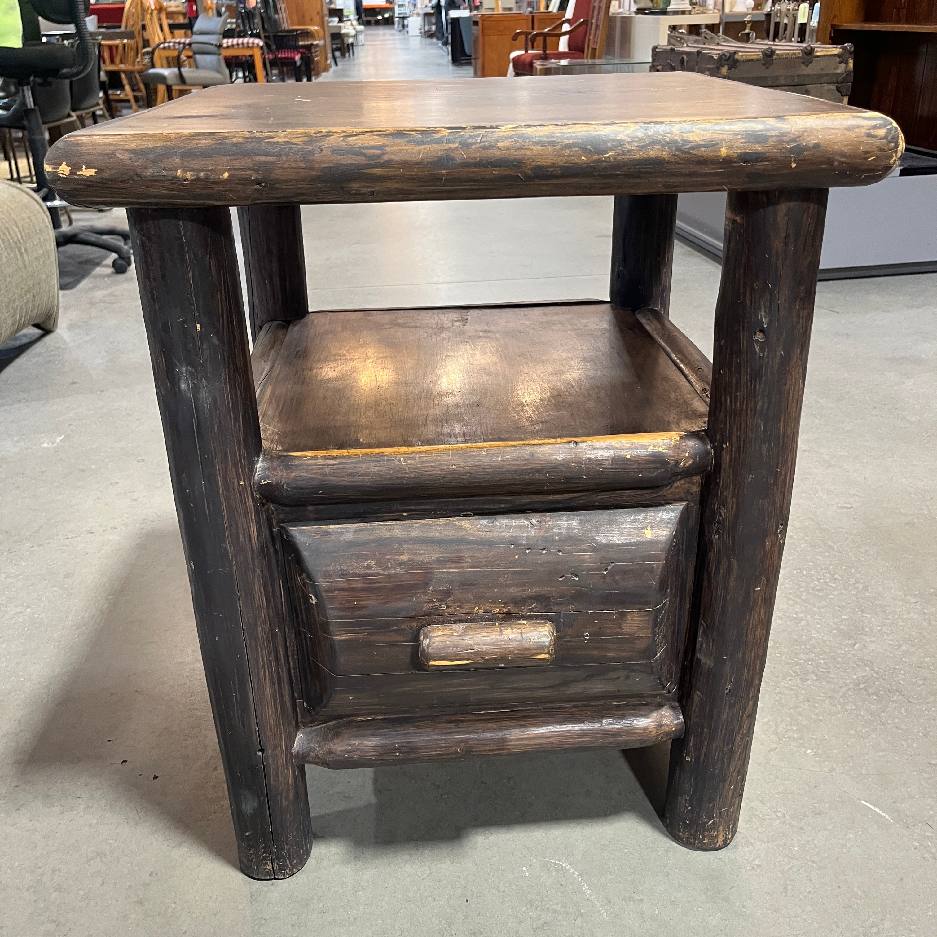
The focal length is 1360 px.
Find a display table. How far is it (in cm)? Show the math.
Location: (474, 428)
Endpoints: (461, 756), (494, 81)
Span in the image = √((494 − 461)² + (756 − 81)²) = 676 px
True span ≈ 56.2 cm
Depth = focal length × true span / span in the image = 1360 × 56.2 / 676 = 113.1 cm
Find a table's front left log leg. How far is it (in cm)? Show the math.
Location: (226, 522)
Endpoints: (179, 213), (277, 873)
Span in the image = √((277 − 179)² + (873 − 213)²) = 667 px
True span ≈ 53.8 cm
Depth = focal length × true span / span in the image = 1360 × 53.8 / 667 = 109.7 cm
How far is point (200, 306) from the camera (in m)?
1.035
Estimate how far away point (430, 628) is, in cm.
113.5
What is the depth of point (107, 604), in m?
1.719
